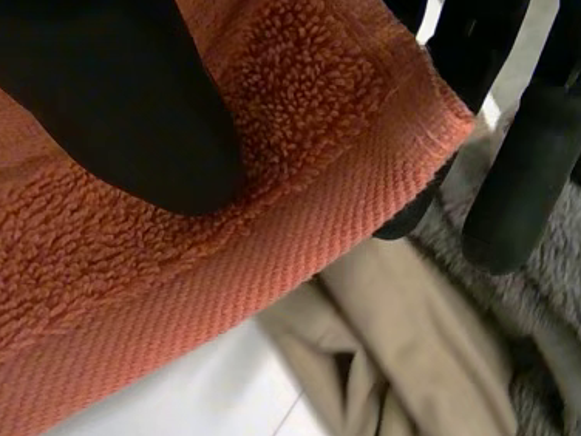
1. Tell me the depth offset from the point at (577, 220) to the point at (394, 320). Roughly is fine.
~3 centimeters
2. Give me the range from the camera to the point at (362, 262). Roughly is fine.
~21 centimeters
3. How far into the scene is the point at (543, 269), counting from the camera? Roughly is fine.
~19 centimeters
